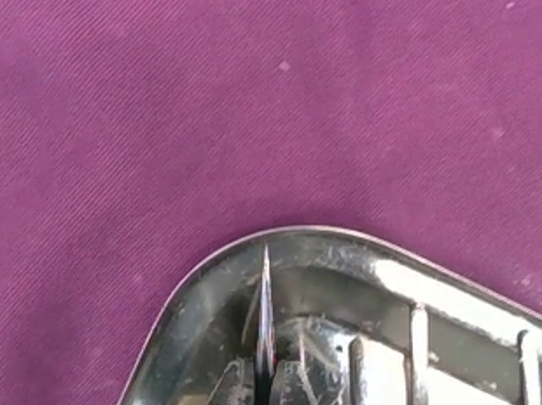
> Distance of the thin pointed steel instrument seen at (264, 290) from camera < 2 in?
no
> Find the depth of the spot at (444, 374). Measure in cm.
approx. 14.6 cm
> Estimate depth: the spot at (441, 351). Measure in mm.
approx. 145 mm
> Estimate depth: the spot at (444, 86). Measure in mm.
approx. 139 mm
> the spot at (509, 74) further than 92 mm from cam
yes
